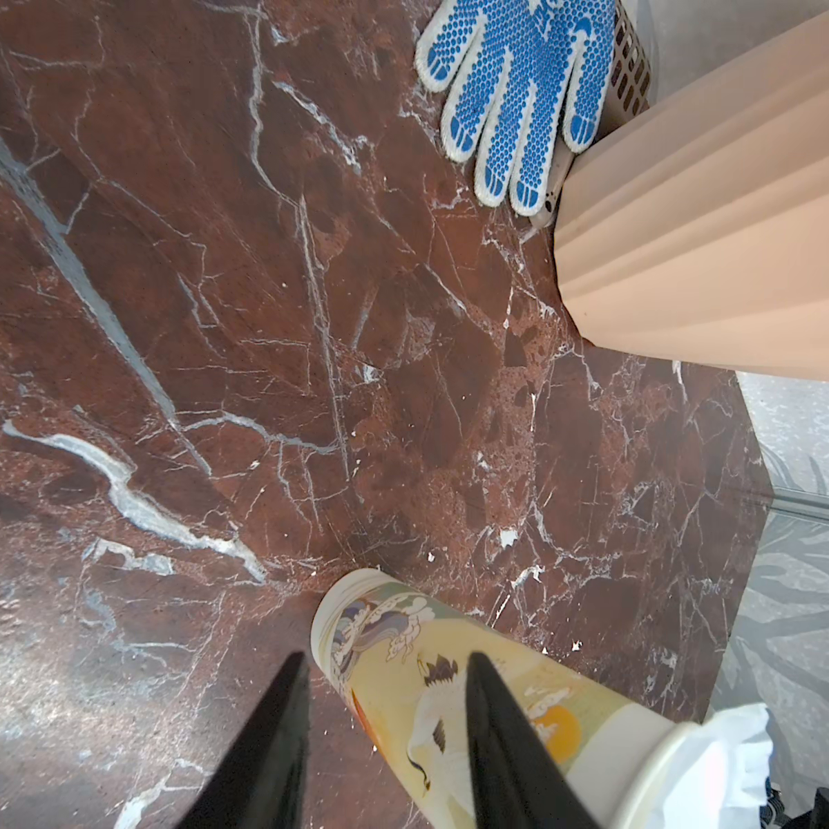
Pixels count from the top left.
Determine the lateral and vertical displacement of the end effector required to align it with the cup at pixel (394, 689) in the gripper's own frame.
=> 0.4 cm right; 9.5 cm down
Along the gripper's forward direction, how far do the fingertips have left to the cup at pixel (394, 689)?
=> 6.1 cm
